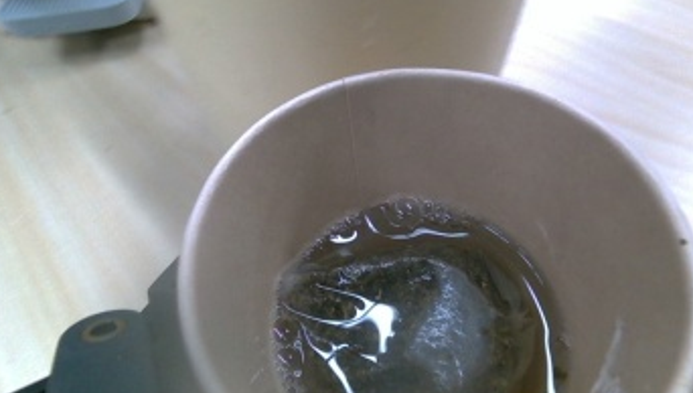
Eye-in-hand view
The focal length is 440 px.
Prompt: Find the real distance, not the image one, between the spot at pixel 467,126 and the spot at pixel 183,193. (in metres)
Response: About 0.133 metres.

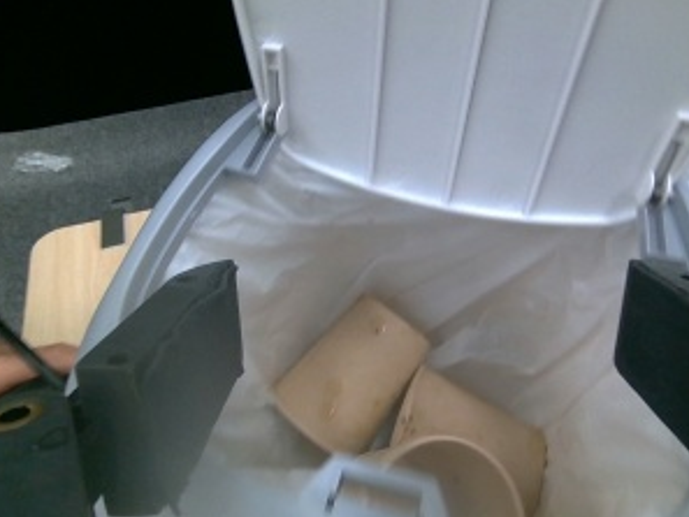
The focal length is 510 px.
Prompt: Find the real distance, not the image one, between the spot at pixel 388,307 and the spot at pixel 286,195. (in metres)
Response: About 0.128 metres.

